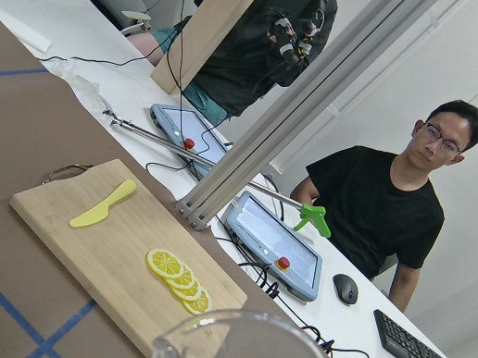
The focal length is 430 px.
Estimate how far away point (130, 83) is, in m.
1.279
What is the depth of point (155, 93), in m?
1.350
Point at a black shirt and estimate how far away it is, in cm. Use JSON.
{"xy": [377, 220], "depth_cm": 163.3}
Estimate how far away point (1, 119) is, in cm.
65.4
